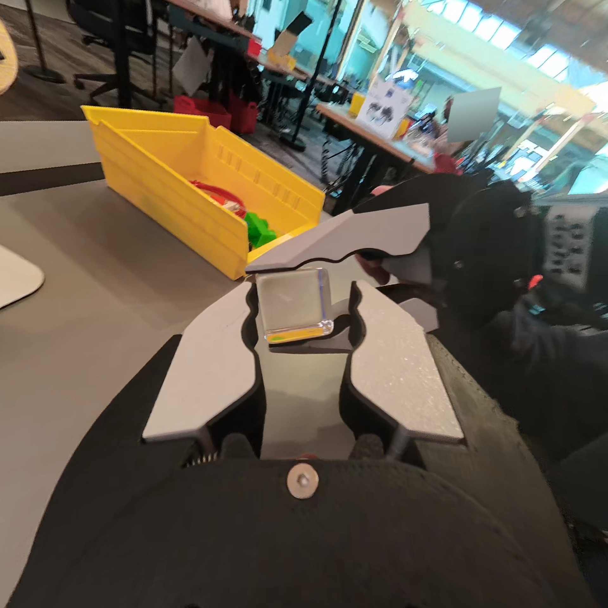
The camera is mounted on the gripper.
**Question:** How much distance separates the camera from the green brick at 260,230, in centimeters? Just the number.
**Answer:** 41.6

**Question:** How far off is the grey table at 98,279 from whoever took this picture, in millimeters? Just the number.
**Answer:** 289

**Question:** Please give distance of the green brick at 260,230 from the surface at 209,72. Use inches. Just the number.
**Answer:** 148.6

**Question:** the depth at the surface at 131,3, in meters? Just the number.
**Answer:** 1.933

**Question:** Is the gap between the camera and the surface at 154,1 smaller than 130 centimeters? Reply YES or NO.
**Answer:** NO.

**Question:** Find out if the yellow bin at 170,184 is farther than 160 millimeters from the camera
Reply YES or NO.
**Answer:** YES.

